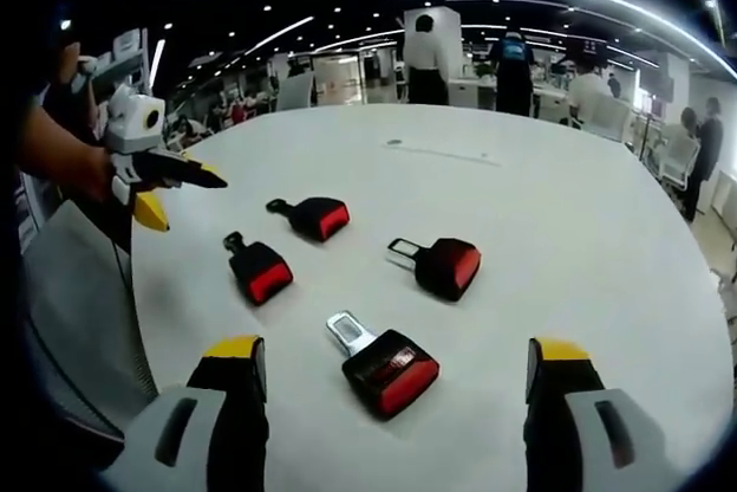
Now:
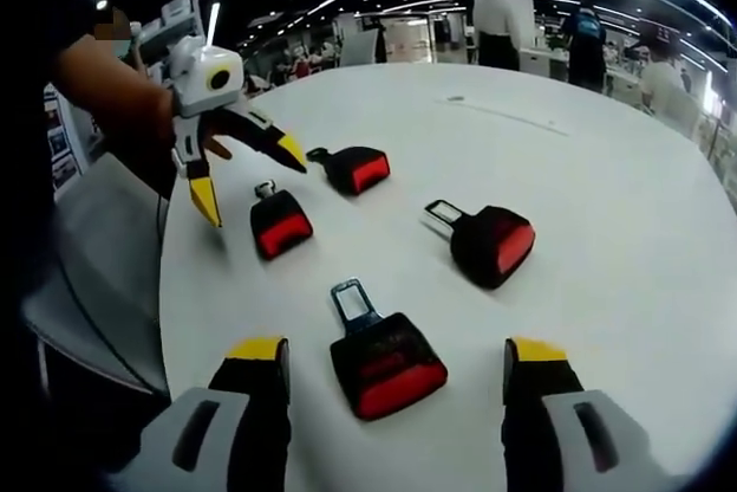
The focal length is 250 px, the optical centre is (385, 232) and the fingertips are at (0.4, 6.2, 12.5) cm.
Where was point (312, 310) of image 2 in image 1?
[312, 344]
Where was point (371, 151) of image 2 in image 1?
[331, 201]
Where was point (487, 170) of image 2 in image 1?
[432, 208]
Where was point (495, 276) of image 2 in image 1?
[456, 291]
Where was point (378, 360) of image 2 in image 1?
[383, 366]
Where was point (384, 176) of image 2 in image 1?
[345, 223]
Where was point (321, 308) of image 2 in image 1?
[320, 340]
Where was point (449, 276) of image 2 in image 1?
[418, 297]
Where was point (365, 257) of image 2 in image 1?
[345, 292]
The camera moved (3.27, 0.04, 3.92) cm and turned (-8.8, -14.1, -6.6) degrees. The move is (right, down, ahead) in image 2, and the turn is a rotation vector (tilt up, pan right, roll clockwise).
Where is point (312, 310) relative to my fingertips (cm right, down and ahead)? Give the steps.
Match in image 1: (312, 344)
Lens distortion: too large to triangulate
Depth by eye ≈ 17.4 cm
Right of the camera ≈ -5.4 cm
Down from the camera ≈ 5.8 cm
From the fingertips = (right, down, depth) − fingertips = (-5.4, 5.8, 17.4) − (0.4, 6.2, 12.5) = (-5.8, -0.4, 4.9) cm
Would the fingertips close on that exact spot? no
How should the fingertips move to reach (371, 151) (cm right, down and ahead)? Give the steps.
Match in image 1: (331, 201)
Lens distortion: small
With the camera's turn undone = (331, 201) rotated by (8.8, 14.1, 6.6) degrees = (399, 159)
Shift in x = 399 − 371 = 28 px
Pixels from centre = 399 − 385 = 14 px
Depth = (focal length × move right − pixels from centre × move ahead) / shift = (250 × 3.27 − 14 × 3.92) / 28 = (817.5 − 54.88) / 28 = 762.62 / 28 = 27.2 cm
Right of the camera ≈ -1.6 cm
Down from the camera ≈ -9.0 cm
From the fingertips = (right, down, depth) − fingertips = (-1.6, -9.0, 27.2) − (0.4, 6.2, 12.5) = (-2.0, -15.2, 14.7) cm
Would the fingertips close on that exact spot? no
